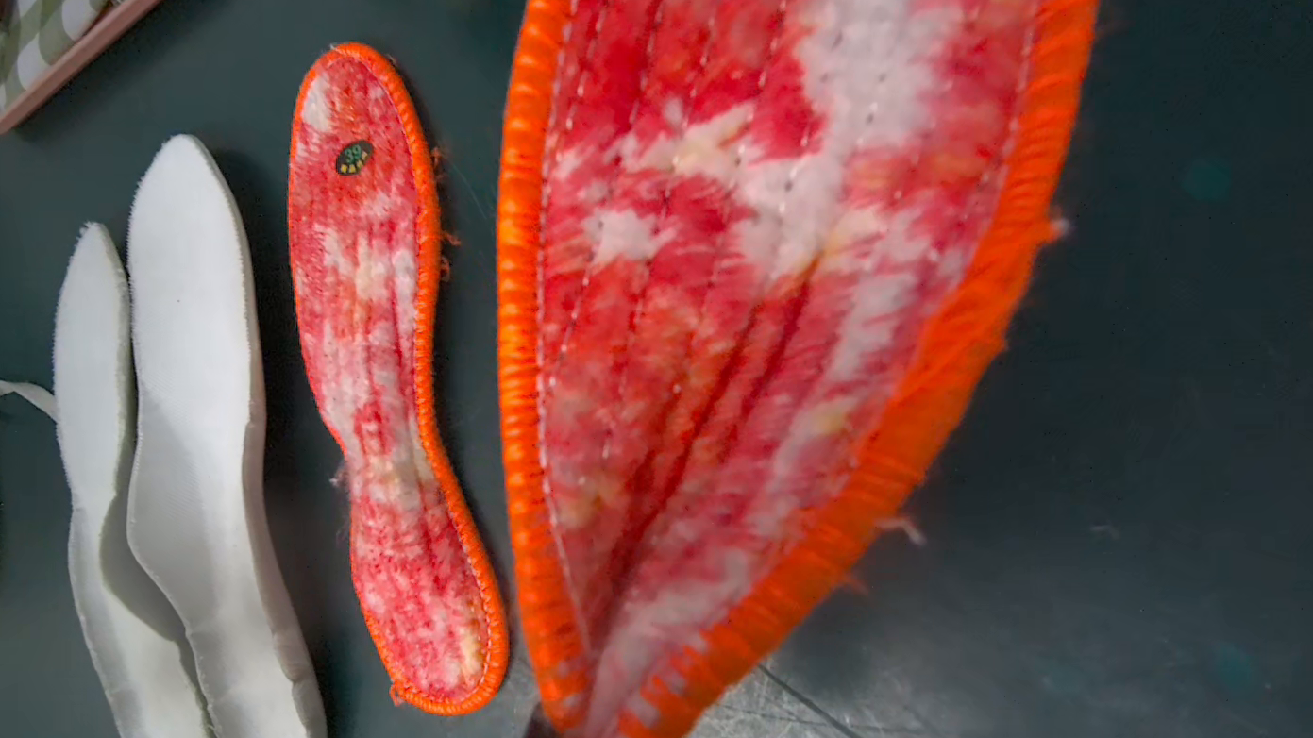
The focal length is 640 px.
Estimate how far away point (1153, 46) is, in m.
0.149
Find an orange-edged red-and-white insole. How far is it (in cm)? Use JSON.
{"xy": [787, 219], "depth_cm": 9.2}
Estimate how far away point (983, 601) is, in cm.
16.2
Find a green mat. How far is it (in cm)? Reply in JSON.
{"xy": [1231, 315], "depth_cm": 14.2}
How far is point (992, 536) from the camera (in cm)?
16.1
